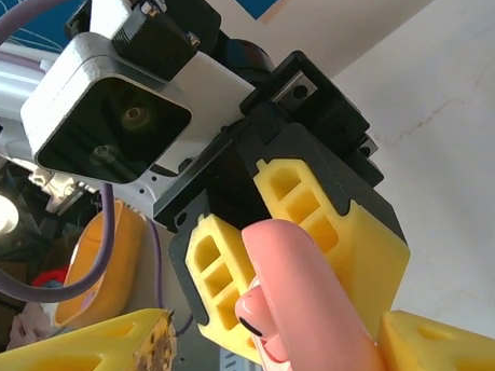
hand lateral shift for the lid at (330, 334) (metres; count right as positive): 0.01
